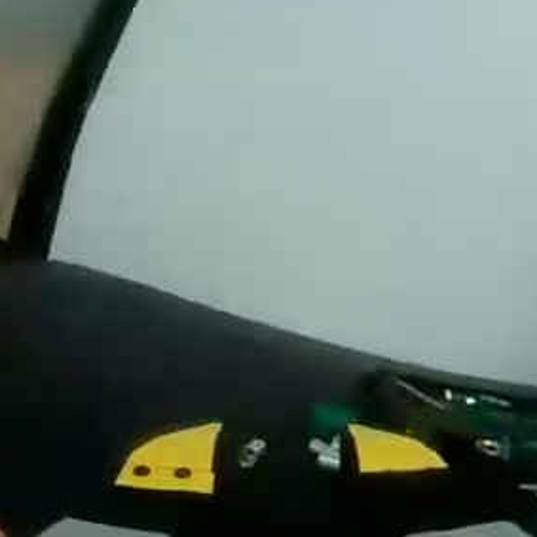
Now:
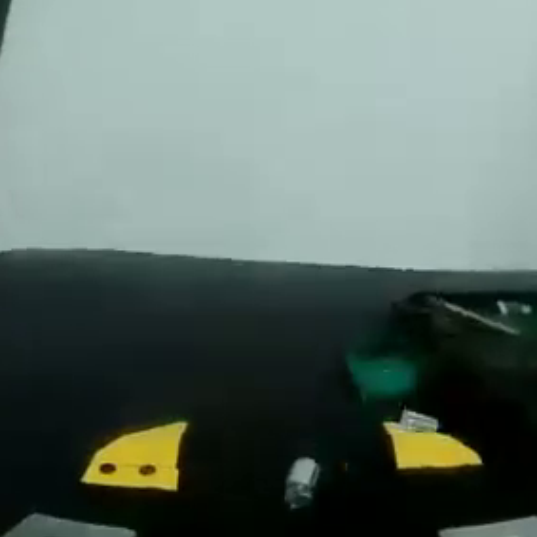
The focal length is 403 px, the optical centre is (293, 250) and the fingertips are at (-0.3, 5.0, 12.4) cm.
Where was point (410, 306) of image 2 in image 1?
[374, 377]
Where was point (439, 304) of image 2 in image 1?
[393, 380]
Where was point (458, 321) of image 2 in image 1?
[402, 393]
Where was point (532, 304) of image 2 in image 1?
[474, 397]
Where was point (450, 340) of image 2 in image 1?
[390, 403]
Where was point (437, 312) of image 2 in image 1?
[389, 384]
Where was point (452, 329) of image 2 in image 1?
[395, 397]
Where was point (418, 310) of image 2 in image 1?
[377, 380]
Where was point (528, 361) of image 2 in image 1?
[444, 428]
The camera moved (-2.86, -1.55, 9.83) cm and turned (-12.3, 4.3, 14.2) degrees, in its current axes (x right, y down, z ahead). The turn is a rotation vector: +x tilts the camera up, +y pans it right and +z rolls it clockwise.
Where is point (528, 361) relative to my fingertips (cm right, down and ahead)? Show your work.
Same point in image 1: (444, 428)
Lens distortion: too large to triangulate
Estimated depth ≈ 16.7 cm
Right of the camera ≈ 11.5 cm
Down from the camera ≈ 5.4 cm
From the fingertips = (right, down, depth) - fingertips = (11.5, 5.4, 16.7) - (-0.3, 5.0, 12.4) = (11.8, 0.4, 4.3) cm
If I closed now, would that point be between the fingertips? no
